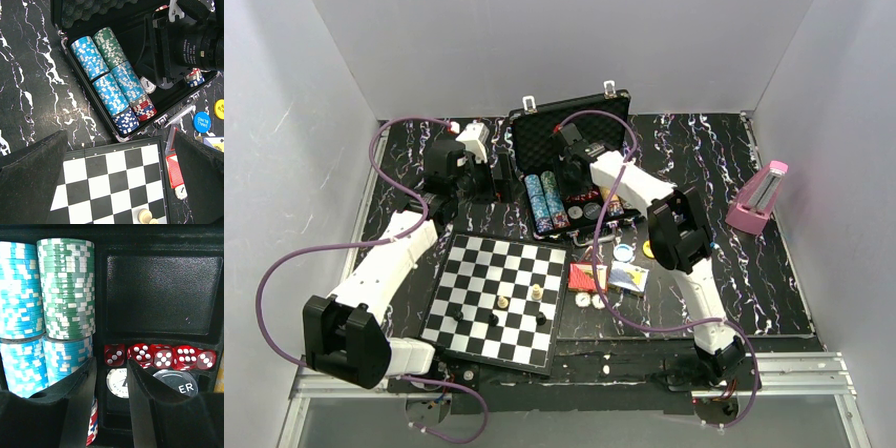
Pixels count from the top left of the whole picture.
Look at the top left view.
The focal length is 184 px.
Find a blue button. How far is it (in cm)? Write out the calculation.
Position in the image: (202, 121)
Edges: (202, 111), (202, 133)
Apparent size = 133 - 111 = 22 px
True size: about 5.1 cm
Depth = focal length * true size / apparent size = 184 * 5.1 / 22 = 42.7 cm
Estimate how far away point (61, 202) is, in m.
0.290
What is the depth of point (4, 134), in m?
0.288
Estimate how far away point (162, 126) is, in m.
0.391
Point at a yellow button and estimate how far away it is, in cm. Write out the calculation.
Position in the image: (221, 107)
Edges: (222, 99), (222, 119)
Apparent size = 119 - 99 = 20 px
True size: about 5.1 cm
Depth = focal length * true size / apparent size = 184 * 5.1 / 20 = 46.9 cm
